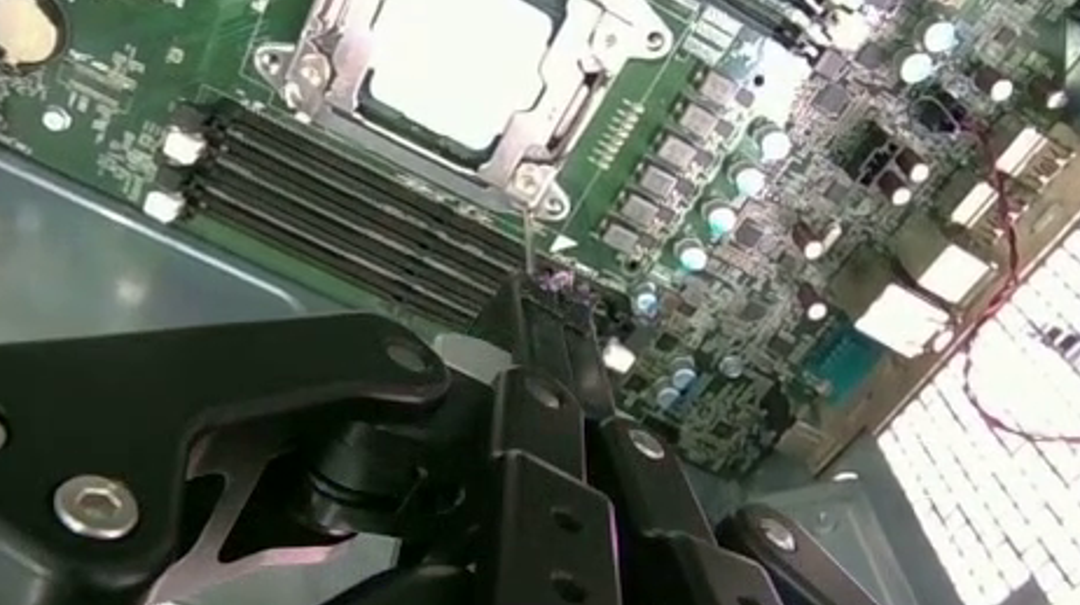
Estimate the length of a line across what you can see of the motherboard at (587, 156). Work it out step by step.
Real size ≈ 30.3 cm
Edge pixels: (26, 156), (1062, 156)
Size in pixels = 1062 - 26 = 1036 px
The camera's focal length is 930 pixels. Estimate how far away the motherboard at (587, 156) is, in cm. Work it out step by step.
Depth = focal length · real size / size in pixels = 930 · 30.3 / 1036 = 27.2 cm
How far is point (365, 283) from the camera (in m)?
0.303
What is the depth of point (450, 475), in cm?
11.2
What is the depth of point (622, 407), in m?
0.326
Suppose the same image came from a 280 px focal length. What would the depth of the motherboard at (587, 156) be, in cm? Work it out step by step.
Depth = focal length · real size / size in pixels = 280 · 30.3 / 1036 = 8.2 cm
